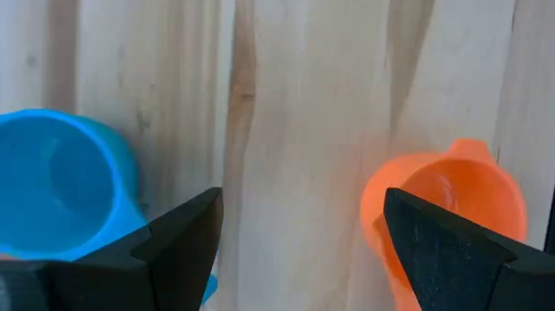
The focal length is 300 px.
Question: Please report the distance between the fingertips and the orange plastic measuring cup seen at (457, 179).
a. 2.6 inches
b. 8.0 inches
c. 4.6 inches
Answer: c

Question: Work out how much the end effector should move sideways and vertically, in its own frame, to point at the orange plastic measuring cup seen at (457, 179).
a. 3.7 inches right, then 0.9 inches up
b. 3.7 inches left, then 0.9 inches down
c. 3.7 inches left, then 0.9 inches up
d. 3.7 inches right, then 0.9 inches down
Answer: d

